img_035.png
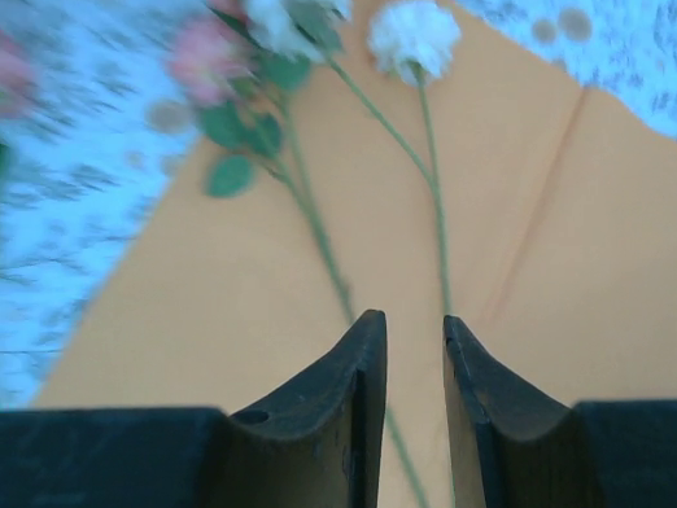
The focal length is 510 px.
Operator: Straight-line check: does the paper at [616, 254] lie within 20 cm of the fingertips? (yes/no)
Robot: no
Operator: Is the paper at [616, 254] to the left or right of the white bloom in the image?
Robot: right
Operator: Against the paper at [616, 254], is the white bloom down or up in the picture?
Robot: up
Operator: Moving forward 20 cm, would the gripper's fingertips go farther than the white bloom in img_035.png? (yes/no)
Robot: no
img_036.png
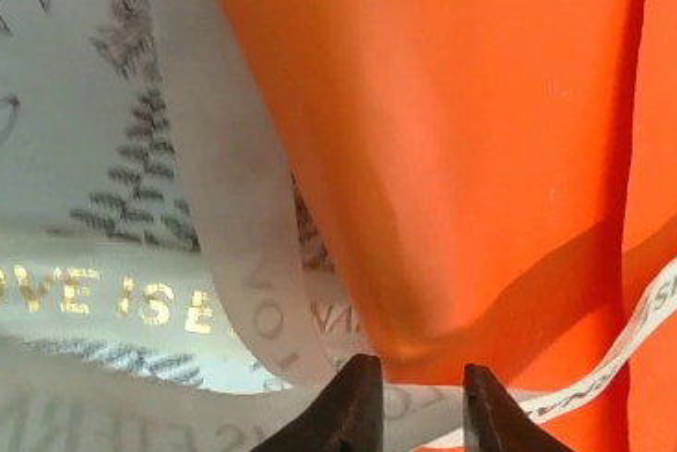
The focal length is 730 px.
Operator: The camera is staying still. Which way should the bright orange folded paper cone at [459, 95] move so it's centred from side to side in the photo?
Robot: left
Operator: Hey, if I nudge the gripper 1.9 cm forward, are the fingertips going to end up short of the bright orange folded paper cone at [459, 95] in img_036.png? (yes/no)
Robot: yes
